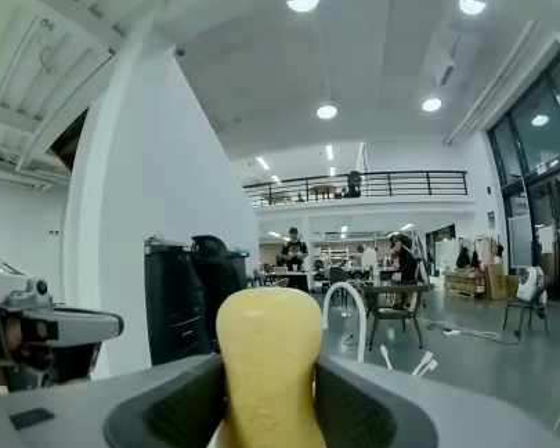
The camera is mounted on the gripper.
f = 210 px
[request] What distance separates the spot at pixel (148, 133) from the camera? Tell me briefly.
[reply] Maybe 96 cm.
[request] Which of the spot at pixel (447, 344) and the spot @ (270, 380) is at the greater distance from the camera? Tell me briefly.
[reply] I think the spot at pixel (447, 344).
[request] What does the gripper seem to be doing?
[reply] It seems to be holding a smooth yellow object between its dark fingers.
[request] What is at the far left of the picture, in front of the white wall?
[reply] It is a grey mechanical device that looks like part of a robot arm or gripper.
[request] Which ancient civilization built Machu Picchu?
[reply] The Inca
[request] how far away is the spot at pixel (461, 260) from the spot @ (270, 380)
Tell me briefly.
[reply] 725 cm or so.
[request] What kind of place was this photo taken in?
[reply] It is a large, bright indoor workspace with a high white ceiling and an upper level behind a railing.
